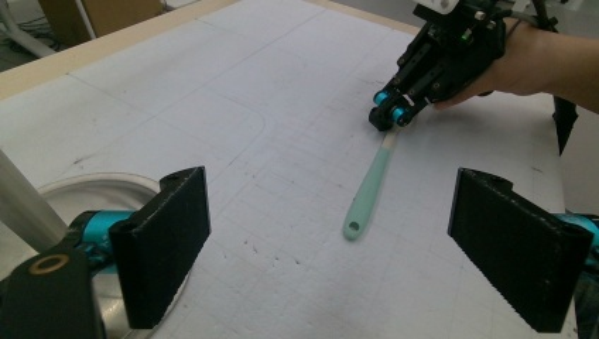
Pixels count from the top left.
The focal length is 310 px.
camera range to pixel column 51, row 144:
26 centimeters
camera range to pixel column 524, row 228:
7 centimeters
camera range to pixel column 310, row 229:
23 centimeters
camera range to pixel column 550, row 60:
27 centimeters
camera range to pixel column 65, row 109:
29 centimeters
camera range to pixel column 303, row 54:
42 centimeters
